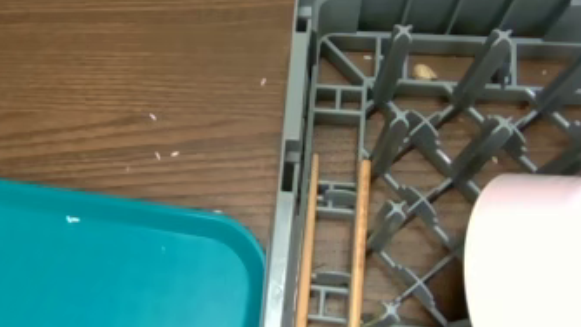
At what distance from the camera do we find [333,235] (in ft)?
1.274

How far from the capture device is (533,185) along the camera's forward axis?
299 mm

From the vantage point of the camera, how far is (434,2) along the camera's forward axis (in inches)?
15.75

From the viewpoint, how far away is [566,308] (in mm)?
263

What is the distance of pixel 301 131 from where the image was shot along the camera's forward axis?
0.312 meters

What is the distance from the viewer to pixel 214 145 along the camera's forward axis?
419 millimetres

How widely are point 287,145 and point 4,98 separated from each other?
10.45 inches

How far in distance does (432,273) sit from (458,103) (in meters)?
0.114

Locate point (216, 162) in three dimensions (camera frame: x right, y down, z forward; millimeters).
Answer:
(-55, -1, 413)

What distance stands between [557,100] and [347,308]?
0.187 metres

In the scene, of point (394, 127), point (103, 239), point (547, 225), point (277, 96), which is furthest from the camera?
point (277, 96)

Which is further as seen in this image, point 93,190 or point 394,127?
point 93,190

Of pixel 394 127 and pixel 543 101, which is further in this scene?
pixel 543 101

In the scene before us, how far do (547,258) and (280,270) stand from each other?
0.118 metres

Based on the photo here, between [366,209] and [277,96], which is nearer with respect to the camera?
[366,209]

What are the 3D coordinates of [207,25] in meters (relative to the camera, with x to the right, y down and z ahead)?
(-0.067, -0.109, 0.457)

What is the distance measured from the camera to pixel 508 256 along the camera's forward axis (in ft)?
0.902

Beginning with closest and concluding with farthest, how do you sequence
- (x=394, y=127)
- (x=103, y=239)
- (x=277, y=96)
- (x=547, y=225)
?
(x=547, y=225) < (x=394, y=127) < (x=103, y=239) < (x=277, y=96)

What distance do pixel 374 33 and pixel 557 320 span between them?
23.4 centimetres

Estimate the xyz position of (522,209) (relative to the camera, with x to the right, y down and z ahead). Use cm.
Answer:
(10.7, 2.3, 28.6)

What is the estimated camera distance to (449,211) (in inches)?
15.67

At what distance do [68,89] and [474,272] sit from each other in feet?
1.066

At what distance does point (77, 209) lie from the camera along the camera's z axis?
0.391 m
